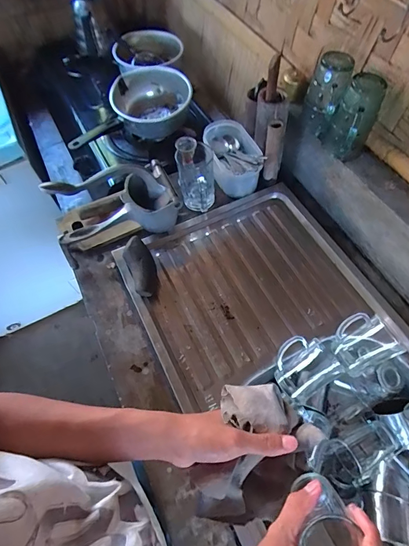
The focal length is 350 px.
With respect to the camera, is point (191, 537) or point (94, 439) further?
point (191, 537)

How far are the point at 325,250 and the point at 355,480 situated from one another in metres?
0.396

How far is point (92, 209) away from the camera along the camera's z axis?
722mm

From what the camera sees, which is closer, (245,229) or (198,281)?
(198,281)

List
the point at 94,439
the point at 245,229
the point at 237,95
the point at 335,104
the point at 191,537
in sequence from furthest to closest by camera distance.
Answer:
1. the point at 237,95
2. the point at 245,229
3. the point at 335,104
4. the point at 191,537
5. the point at 94,439

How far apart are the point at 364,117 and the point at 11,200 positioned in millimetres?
963

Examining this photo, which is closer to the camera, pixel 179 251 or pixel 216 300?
pixel 216 300

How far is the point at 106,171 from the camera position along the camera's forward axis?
0.585m

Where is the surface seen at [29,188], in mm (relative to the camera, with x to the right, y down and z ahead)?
(-522, -251, 1038)

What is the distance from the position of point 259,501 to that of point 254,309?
12.16 inches

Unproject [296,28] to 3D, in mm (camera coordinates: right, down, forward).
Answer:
(189, -503, 716)

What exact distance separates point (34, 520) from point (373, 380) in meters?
0.517

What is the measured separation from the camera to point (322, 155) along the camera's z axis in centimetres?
68.9

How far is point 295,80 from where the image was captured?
0.709m

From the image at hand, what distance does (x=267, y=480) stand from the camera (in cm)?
39.4

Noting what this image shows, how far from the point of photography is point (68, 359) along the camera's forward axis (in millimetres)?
1540

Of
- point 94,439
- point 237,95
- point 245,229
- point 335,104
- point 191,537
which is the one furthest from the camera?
point 237,95

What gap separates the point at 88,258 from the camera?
0.710 metres

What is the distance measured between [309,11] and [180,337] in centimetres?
66.8

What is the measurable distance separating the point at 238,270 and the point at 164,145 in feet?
1.367

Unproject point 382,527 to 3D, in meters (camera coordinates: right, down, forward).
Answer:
(0.259, 0.371, 0.508)

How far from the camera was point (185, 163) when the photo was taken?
2.413 ft

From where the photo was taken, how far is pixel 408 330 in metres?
0.607
